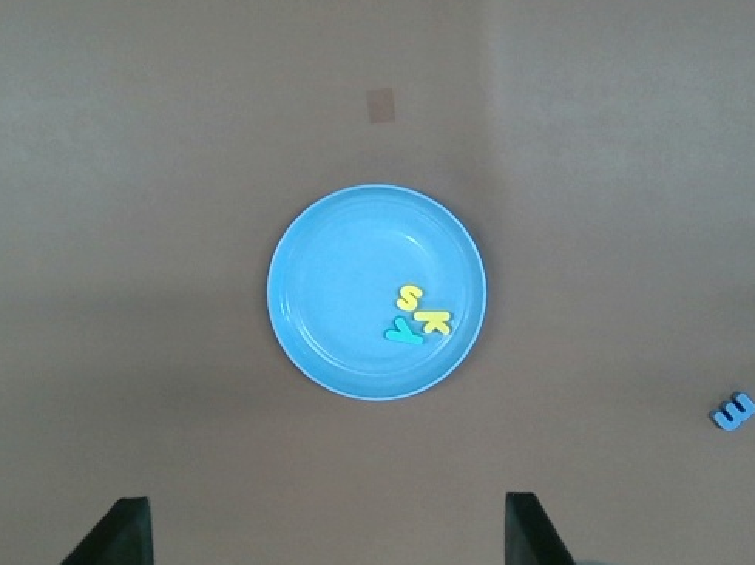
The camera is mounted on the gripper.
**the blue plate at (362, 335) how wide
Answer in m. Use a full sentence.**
In reality, the blue plate at (362, 335) is 0.196 m wide.

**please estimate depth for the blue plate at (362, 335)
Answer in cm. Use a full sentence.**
The estimated depth of the blue plate at (362, 335) from the camera is 56.2 cm.

